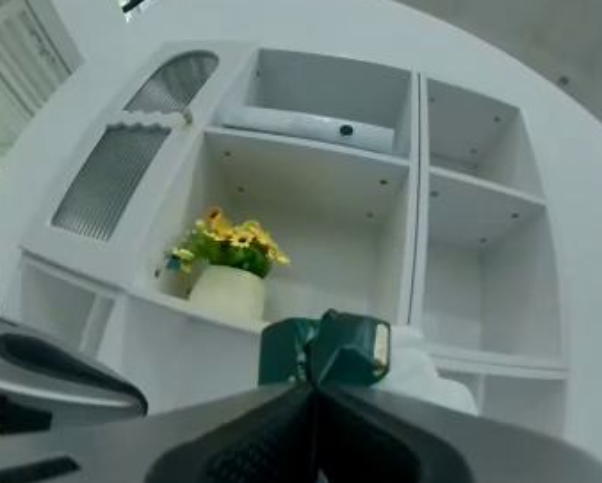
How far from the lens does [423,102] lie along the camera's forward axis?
1.676 ft

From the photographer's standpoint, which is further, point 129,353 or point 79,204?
point 79,204

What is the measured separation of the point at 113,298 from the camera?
1.167ft

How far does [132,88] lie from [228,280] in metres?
0.536

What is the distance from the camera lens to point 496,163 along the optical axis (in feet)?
2.018

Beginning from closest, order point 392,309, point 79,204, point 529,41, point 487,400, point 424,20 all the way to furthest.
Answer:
point 392,309
point 79,204
point 487,400
point 424,20
point 529,41

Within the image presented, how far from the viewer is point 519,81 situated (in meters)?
0.956

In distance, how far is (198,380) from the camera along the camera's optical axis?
0.529 m

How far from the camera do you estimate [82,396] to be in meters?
0.101

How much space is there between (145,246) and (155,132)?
9.61 inches

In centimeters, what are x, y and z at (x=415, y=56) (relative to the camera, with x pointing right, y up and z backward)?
(48.4, 80.2, -96.9)

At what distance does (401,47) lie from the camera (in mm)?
998

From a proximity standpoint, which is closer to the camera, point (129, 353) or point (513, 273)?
point (129, 353)

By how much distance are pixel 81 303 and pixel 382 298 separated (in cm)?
68.4

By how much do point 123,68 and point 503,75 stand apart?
5.853 ft

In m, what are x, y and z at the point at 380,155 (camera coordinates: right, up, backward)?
(0.138, 0.151, -0.448)

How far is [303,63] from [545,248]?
68.5 cm

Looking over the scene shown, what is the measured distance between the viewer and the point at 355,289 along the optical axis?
600 mm

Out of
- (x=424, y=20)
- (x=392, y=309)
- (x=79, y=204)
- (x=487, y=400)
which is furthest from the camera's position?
(x=424, y=20)

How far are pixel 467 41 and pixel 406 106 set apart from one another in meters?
1.116

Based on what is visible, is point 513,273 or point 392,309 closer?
point 392,309

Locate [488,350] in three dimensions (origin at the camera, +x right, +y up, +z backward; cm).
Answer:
(41.5, -24.0, -49.2)

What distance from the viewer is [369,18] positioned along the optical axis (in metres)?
1.126
